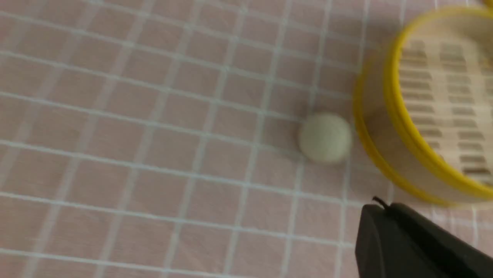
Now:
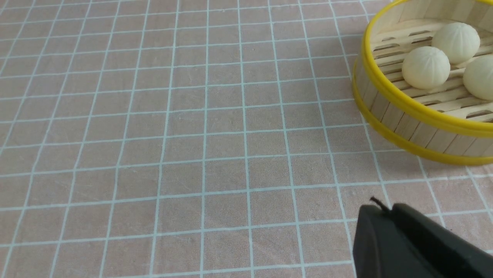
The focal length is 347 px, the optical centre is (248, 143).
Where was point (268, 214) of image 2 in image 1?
[204, 210]
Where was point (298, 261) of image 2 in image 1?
[221, 270]
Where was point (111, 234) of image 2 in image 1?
out of view
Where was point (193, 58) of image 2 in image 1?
out of view
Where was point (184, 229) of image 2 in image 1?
[95, 206]
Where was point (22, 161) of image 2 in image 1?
out of view
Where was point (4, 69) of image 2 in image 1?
out of view
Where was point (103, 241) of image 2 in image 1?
out of view
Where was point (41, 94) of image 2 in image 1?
out of view
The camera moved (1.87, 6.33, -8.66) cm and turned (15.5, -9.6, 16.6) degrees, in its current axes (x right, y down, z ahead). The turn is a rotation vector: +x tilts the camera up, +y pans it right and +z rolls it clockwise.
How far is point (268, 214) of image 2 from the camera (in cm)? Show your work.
Same point in image 1: (204, 210)
Lens distortion: small
With the camera's turn undone = (204, 210) rotated by (-15.5, 9.6, -16.6) degrees = (298, 316)
Shift in y = 316 − 214 = 102 px
Pixels from centre = 316 − 143 = 173 px
Depth = (focal length × move down − pixels from centre × move ahead) ÷ shift = (347 × 6.33 − 173 × (-8.66)) ÷ 102 = (2196.51 − (-1498.18)) ÷ 102 = 3694.69 ÷ 102 = 36.2 cm
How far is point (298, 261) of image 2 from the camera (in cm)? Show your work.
Same point in image 1: (221, 270)
Lens distortion: small
With the camera's turn undone = (221, 270) rotated by (-15.5, 9.6, -16.6) degrees = (338, 386)
Shift in y = 386 − 261 = 125 px
Pixels from centre = 386 − 143 = 243 px
Depth = (focal length × move down − pixels from centre × move ahead) ÷ shift = (347 × 6.33 − 243 × (-8.66)) ÷ 125 = (2196.51 − (-2104.38)) ÷ 125 = 4300.89 ÷ 125 = 34.4 cm
